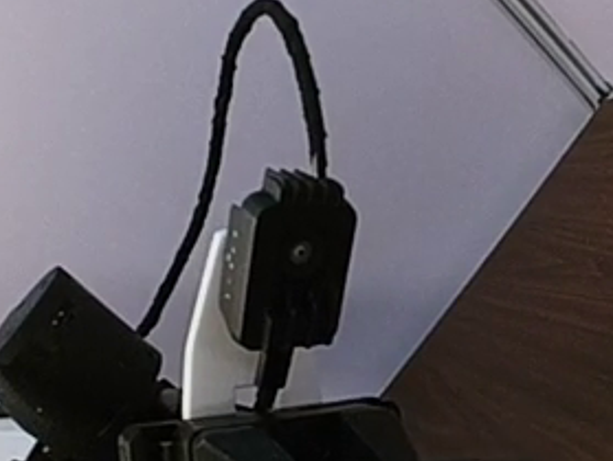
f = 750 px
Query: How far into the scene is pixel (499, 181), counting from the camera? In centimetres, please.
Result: Somewhere near 89.5 centimetres.
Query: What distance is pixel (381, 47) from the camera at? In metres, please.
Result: 0.841 metres, roughly.
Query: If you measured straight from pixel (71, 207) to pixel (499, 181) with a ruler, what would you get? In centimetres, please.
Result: About 50.5 centimetres apart.
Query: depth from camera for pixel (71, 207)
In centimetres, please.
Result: Maybe 76.3 centimetres.
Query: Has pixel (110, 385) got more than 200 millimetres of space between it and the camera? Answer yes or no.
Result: yes
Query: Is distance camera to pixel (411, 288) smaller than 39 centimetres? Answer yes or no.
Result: no
